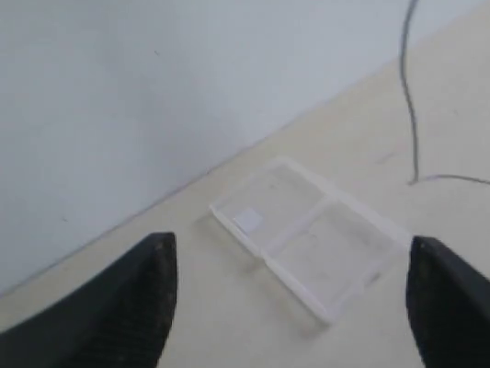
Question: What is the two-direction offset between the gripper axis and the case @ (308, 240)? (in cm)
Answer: The gripper should go 1.5 centimeters right and 18.0 centimeters down.

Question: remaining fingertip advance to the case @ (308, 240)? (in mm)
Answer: 296 millimeters.

